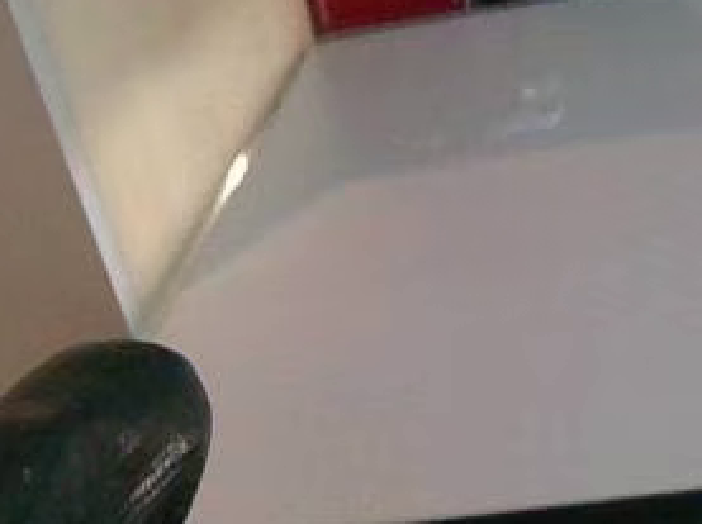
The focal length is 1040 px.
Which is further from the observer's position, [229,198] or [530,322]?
[229,198]

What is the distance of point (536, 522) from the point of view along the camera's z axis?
307 mm

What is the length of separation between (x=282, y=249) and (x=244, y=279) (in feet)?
0.11

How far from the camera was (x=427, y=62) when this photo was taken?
794mm

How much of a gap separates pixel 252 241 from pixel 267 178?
0.09m

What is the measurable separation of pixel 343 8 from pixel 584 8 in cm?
23.1

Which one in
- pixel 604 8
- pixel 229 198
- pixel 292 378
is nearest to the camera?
pixel 292 378

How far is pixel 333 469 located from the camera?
34.9 cm

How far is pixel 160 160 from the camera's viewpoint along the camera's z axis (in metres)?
0.54

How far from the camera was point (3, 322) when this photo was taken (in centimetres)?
46.1

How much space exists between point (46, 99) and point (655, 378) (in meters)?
0.26

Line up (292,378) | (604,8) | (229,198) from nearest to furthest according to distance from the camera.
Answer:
(292,378)
(229,198)
(604,8)

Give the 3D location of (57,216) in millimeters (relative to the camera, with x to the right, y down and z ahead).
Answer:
(-120, -18, 437)

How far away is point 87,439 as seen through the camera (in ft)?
0.26

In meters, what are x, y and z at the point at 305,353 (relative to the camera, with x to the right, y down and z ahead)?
(-0.018, 0.038, 0.422)

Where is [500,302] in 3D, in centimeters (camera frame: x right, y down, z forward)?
(6.3, 1.7, 42.9)

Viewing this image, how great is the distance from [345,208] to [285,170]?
0.09 meters

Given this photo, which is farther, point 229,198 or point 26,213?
point 229,198

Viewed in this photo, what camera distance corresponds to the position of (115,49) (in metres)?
0.50

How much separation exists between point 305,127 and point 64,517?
646 millimetres

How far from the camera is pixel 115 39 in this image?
500 millimetres

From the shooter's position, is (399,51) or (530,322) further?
(399,51)

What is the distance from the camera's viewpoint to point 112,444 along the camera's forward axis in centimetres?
8.2
